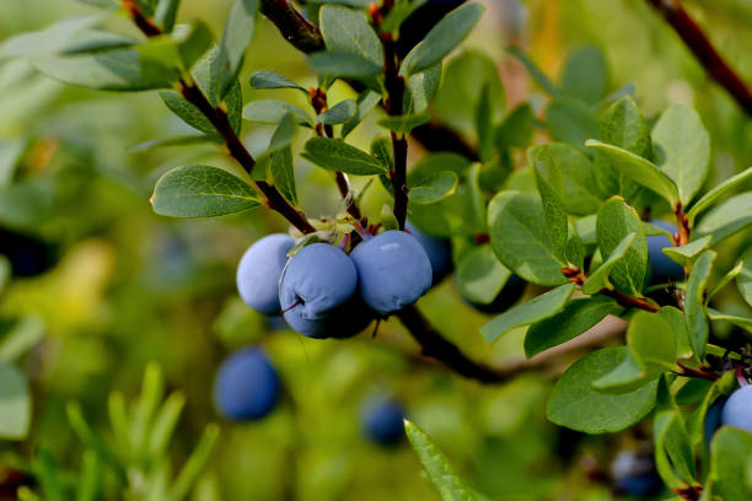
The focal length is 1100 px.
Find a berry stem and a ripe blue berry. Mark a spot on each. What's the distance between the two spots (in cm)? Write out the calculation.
Berry stem: pixel (329, 133), depth ≈ 13.3 cm
Ripe blue berry: pixel (392, 270), depth ≈ 12.4 cm
Gap in the image plane ≈ 1.8 cm
Depth gap = 13.3 - 12.4 = 0.9 cm
Total distance = sqrt(gap in the image plane^2 + depth gap^2) = sqrt(1.8^2 + 0.9^2) = 2.0 cm
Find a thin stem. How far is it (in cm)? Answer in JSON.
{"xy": [242, 155], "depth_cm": 12.5}
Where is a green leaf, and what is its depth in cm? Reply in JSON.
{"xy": [111, 70], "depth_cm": 11.6}
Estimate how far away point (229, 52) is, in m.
0.114
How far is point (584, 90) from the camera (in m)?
0.172
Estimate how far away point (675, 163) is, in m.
0.138
